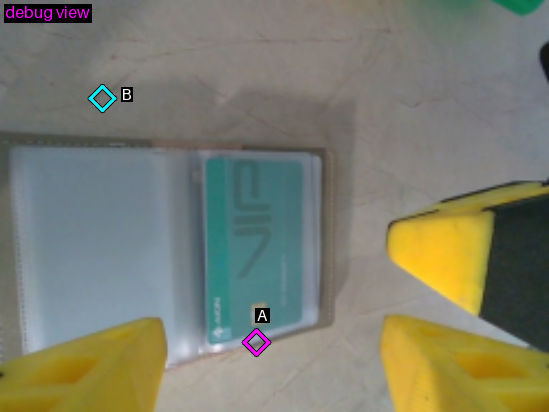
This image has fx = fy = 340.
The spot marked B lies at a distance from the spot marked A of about 13.3 centimeters.
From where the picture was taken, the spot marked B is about 13.5 centimeters away.
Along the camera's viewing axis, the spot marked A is 17.1 centimeters out.
